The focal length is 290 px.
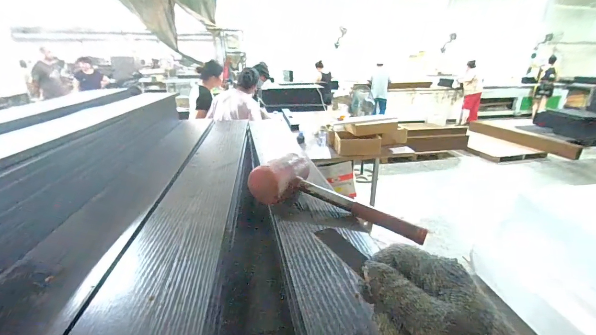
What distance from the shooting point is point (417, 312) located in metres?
0.190

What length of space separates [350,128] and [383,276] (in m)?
2.176

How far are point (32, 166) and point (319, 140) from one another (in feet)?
6.430

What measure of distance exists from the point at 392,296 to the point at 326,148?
2048 millimetres

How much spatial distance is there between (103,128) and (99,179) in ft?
0.365

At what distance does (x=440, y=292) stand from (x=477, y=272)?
2413 millimetres

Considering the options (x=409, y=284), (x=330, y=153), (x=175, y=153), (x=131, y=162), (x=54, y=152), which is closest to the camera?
(x=409, y=284)

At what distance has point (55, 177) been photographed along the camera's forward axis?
0.429 meters

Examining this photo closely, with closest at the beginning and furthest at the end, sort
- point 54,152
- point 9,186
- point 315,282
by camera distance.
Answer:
point 315,282, point 9,186, point 54,152

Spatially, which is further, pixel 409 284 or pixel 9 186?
pixel 9 186

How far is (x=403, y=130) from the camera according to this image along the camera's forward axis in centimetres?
257.8

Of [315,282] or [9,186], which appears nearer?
[315,282]

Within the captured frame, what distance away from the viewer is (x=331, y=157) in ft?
7.202

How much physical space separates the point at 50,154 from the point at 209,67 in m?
2.296

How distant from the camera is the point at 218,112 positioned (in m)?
2.393

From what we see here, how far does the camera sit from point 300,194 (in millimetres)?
465

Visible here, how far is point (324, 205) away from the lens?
0.452 meters

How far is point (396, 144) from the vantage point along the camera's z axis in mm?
2558

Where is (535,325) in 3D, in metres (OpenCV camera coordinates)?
(1.499, 1.000, 1.813)

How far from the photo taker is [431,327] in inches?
7.16

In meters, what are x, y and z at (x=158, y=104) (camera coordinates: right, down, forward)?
(-0.407, -0.185, 0.837)

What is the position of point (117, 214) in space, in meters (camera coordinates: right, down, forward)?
(-0.359, 0.093, 0.571)

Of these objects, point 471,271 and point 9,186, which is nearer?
point 9,186
